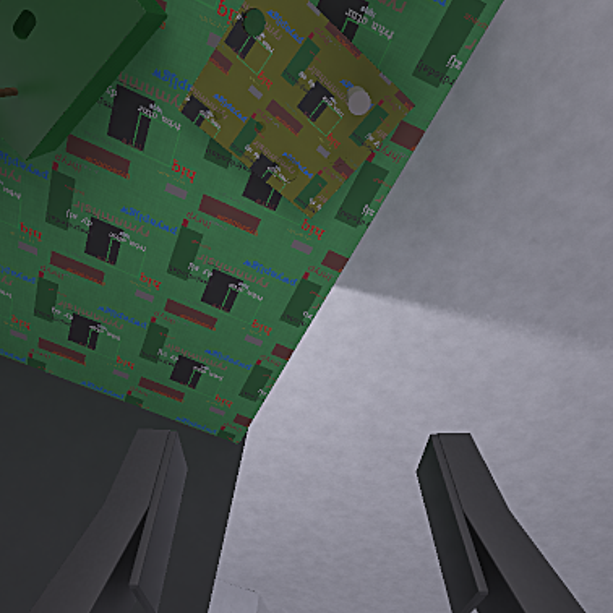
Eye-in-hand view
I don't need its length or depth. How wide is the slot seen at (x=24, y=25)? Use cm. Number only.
1.4

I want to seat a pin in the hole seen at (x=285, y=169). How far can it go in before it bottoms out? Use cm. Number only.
0.6

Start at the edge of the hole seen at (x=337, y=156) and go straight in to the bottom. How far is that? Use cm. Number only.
0.3

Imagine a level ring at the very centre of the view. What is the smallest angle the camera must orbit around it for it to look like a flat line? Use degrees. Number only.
56

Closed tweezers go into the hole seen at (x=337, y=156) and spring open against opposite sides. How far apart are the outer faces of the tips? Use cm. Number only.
2.0

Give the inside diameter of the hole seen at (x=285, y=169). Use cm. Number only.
2.9

